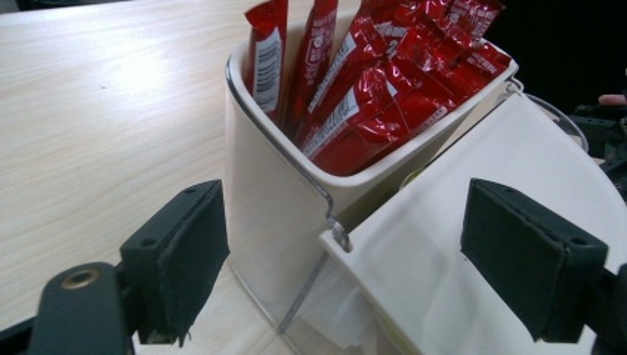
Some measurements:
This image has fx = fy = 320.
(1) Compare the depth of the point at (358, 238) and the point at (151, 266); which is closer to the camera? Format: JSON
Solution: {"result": "point at (151, 266)"}
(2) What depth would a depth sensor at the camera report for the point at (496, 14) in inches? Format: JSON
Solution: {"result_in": 6.8}
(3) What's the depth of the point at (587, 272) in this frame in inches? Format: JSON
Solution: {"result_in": 2.4}
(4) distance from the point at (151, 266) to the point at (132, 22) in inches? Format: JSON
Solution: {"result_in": 14.5}
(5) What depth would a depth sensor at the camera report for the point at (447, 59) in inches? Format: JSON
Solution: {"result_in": 5.5}
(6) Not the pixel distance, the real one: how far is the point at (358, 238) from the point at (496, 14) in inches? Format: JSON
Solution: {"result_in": 6.2}
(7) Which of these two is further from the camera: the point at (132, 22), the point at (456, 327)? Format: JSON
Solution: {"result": "point at (132, 22)"}
